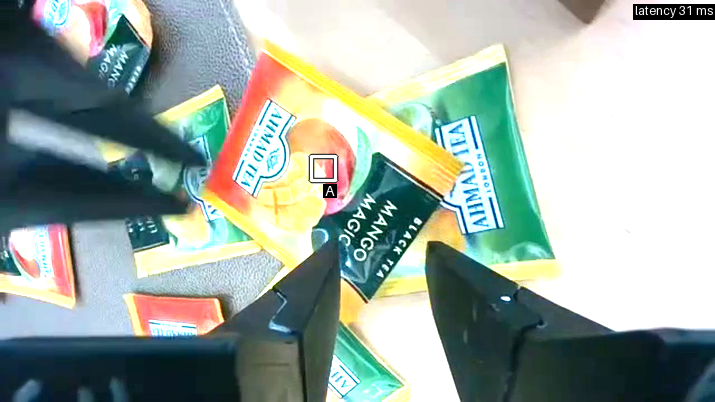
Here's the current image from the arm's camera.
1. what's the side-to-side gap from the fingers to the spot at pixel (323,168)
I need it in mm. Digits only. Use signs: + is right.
-21
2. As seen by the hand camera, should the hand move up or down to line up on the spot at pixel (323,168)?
up
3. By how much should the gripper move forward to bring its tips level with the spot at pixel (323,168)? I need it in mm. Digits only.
18
